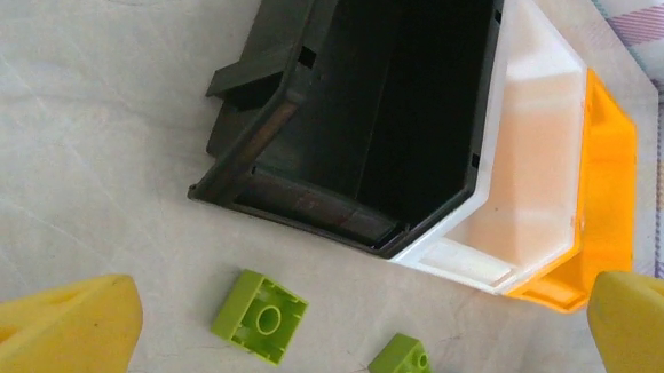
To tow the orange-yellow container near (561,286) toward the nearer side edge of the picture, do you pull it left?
no
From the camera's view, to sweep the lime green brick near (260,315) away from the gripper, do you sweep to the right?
no
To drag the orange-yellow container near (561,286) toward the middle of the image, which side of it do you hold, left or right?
left
